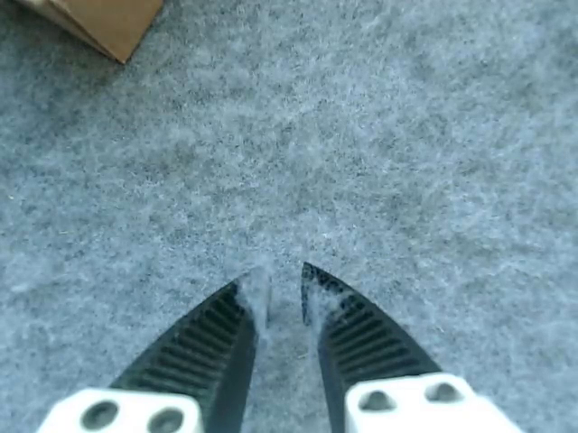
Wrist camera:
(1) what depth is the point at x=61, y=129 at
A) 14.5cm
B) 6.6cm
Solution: A
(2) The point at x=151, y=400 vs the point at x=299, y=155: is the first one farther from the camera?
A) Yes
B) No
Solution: B
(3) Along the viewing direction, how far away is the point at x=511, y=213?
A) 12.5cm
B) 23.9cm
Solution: A
